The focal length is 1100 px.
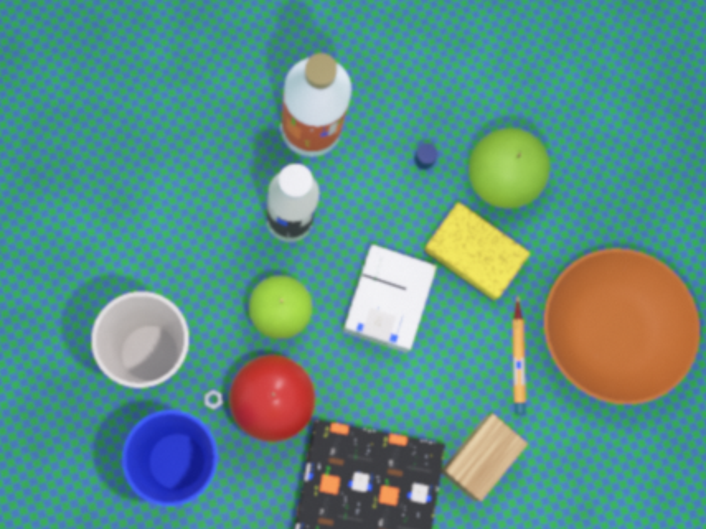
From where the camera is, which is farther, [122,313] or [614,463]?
[614,463]

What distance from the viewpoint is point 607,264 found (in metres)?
1.143

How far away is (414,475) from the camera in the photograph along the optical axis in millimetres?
1060

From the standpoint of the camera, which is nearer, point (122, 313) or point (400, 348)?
point (122, 313)

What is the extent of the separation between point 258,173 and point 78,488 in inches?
14.48

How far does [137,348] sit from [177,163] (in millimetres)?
198

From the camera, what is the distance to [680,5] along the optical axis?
48.68 inches

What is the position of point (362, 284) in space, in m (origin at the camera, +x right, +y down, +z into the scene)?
(0.009, 0.020, 1.107)

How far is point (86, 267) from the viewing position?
3.659 ft

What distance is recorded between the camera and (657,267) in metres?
1.136

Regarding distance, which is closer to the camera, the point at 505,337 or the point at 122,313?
the point at 122,313

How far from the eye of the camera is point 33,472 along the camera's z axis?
42.06 inches

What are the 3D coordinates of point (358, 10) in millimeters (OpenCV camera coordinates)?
(6, -275, 1201)

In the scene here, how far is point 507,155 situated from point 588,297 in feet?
0.574

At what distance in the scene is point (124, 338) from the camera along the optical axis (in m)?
1.093

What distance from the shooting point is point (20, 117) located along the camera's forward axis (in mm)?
1141

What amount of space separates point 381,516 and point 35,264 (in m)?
0.430
